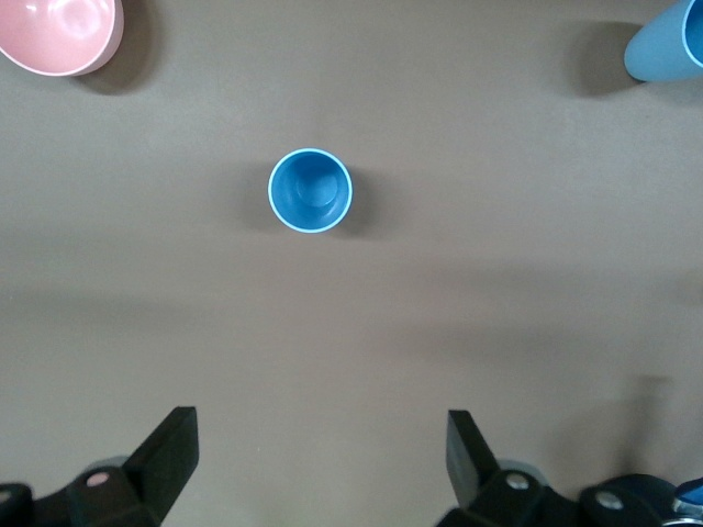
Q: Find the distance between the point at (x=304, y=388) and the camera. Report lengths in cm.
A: 56.6 cm
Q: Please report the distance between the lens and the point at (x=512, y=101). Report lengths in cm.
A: 48.2 cm
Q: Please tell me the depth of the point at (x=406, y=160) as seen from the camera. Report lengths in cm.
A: 49.8 cm
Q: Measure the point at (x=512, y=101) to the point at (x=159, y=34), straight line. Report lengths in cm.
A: 40.2 cm
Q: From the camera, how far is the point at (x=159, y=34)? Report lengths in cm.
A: 46.7 cm
